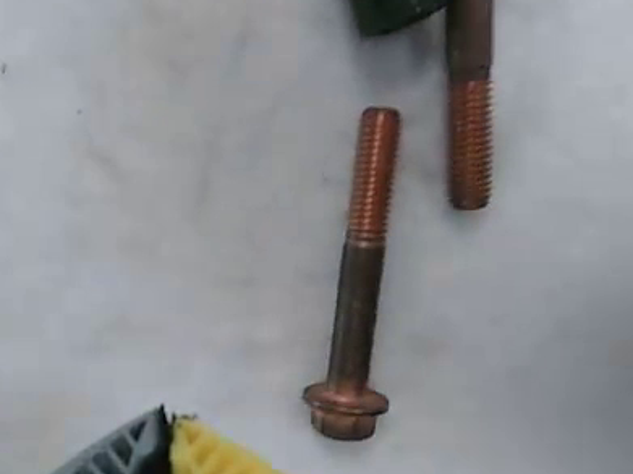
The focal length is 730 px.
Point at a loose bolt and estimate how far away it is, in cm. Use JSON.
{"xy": [355, 274], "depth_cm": 17.0}
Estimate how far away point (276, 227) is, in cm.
17.8
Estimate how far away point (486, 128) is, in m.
0.164
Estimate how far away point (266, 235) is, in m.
0.179
